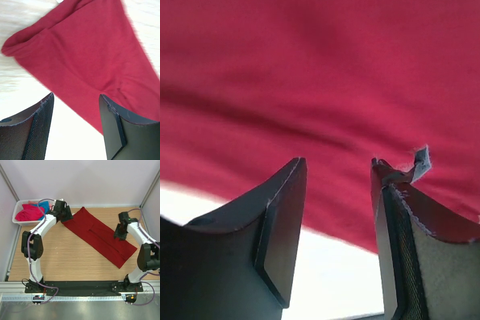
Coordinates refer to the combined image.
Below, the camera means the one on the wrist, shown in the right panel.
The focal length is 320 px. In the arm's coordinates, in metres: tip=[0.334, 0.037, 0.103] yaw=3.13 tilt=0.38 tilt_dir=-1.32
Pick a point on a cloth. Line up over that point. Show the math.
Cloth: pixel (325, 38)
Spot straight below the gripper: (352, 90)
Error right in the picture ≈ -0.018 m
Error up in the picture ≈ 0.036 m
Picture right, in the arm's axes = (cos(yaw), sin(yaw)) = (cos(3.13), sin(3.13)) = (-1.000, 0.012)
Picture up, in the arm's axes = (-sin(yaw), cos(yaw)) = (-0.012, -1.000)
Move = error right × picture right + error up × picture up = -0.018 × (-1.000, 0.012) + 0.036 × (-0.012, -1.000) = (0.018, -0.036) m
New position = tip + move = (0.334, 0.037) + (0.018, -0.036) = (0.352, 0.001) m
Length of the move = √(0.018² + (-0.036)²) = 0.040 m
Already lined up (within 0.02 m)? 0.040 ≥ 0.02, so no
